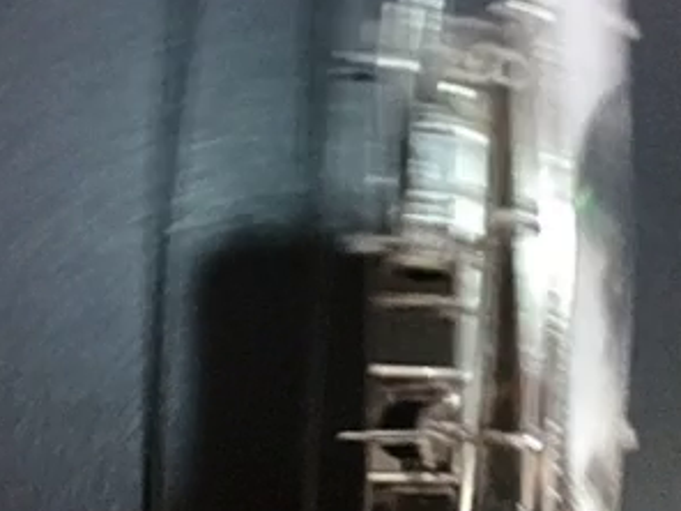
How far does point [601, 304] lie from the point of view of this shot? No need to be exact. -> 105 mm
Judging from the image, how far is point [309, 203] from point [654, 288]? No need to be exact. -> 52 mm
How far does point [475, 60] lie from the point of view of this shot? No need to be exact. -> 105 mm
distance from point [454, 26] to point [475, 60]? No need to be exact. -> 6 mm
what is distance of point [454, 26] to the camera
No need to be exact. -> 105 mm
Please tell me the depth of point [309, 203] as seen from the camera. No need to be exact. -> 100 mm
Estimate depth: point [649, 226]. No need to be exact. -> 108 mm
